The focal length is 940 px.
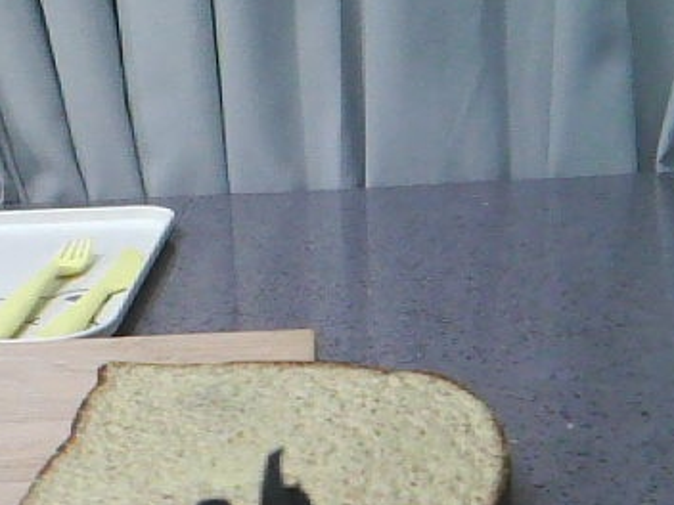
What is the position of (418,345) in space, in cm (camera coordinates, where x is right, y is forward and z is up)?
(3.9, 45.6, -4.5)

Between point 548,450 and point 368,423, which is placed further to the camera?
point 548,450

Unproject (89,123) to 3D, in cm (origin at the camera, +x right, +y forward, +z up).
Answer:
(-20.1, 75.9, 10.5)

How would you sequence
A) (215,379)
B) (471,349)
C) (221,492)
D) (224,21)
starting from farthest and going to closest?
(224,21)
(471,349)
(215,379)
(221,492)

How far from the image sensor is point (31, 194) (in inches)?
30.70

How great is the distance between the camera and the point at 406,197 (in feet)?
2.414

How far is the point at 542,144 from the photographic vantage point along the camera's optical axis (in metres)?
0.780

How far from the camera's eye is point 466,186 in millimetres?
761

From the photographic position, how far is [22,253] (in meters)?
0.622

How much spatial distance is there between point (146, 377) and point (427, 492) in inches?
4.91

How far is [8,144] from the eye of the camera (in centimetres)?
76.8

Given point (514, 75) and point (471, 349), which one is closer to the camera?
point (471, 349)

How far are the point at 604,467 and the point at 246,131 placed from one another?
0.488 metres

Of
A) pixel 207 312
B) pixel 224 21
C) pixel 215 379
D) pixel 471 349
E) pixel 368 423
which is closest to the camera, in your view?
pixel 368 423

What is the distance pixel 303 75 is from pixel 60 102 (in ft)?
0.654

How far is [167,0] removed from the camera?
730mm

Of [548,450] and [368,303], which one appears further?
[368,303]

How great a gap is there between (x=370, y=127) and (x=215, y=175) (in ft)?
0.431

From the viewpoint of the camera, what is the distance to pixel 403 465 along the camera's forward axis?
282 millimetres

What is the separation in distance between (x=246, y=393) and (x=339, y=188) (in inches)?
18.39

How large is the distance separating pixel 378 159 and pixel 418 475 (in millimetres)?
522

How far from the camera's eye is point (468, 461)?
28.6cm

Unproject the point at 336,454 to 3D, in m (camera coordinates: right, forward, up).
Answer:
(0.000, 0.287, -0.062)
